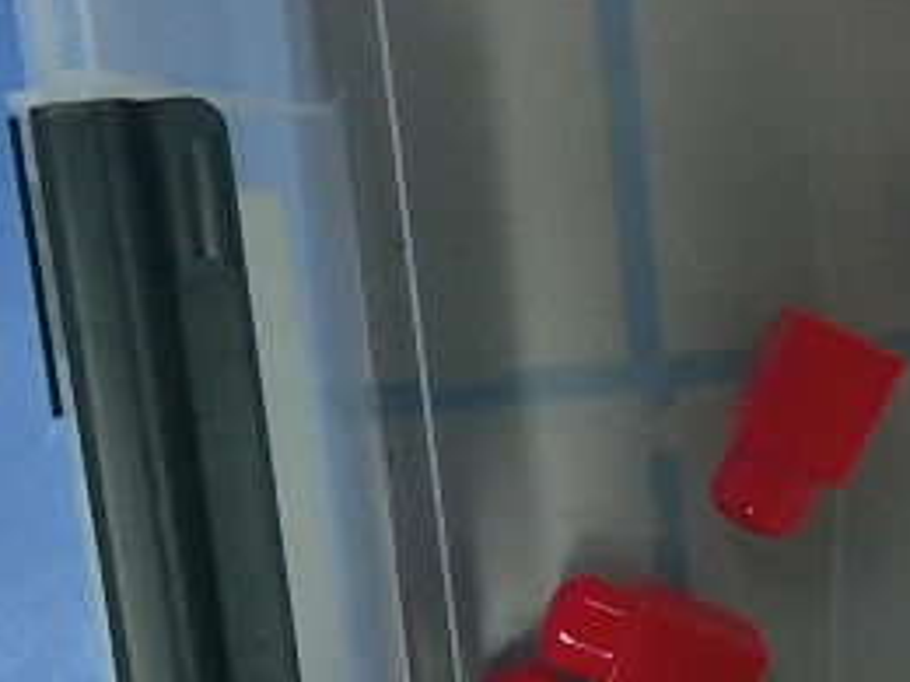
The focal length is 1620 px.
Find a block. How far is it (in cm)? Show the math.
Location: (806, 410)
Opposite edges: (747, 530), (848, 330)
Span in the image = sqrt((848 - 747)^2 + (530 - 330)^2) = 224 px
True span ≈ 5.8 cm
Distance from the camera = focal length * true span / span in the image = 1620 * 5.8 / 224 = 41.9 cm
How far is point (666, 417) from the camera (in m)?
0.448
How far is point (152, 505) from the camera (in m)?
0.271
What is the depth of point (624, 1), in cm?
42.9
